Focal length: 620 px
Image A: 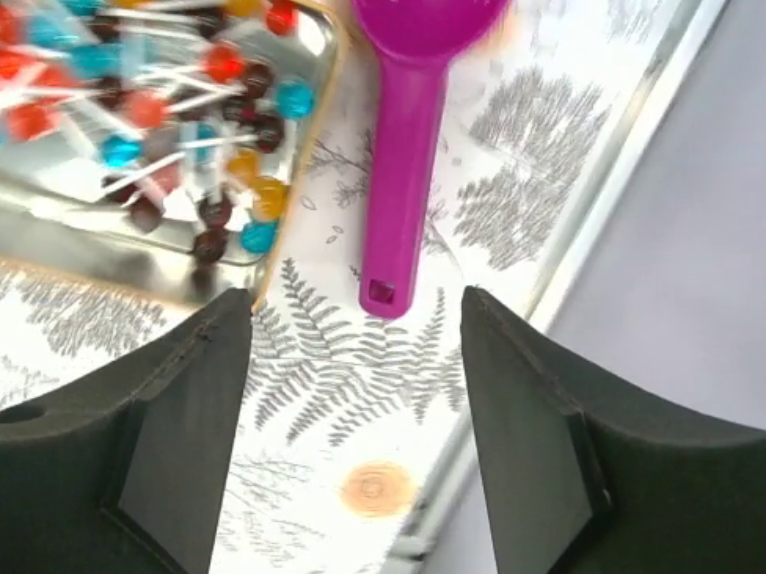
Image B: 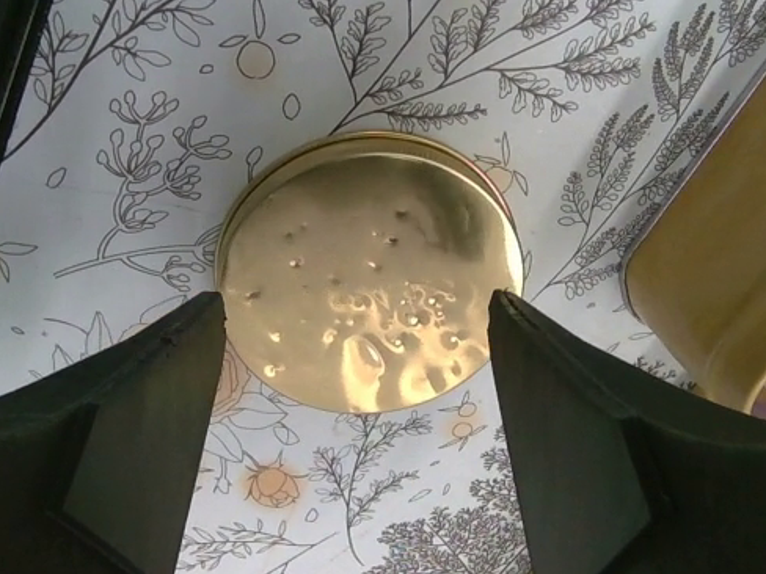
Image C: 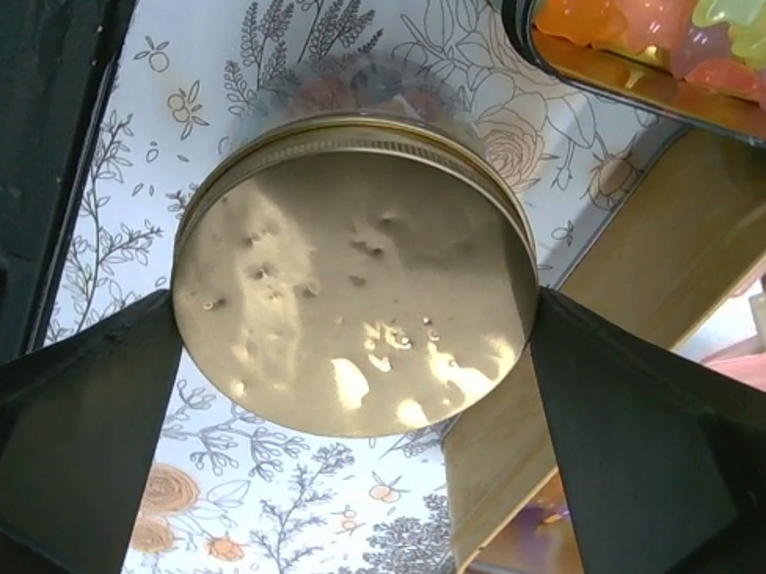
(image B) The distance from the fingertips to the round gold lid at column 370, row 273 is 0.6 inches.
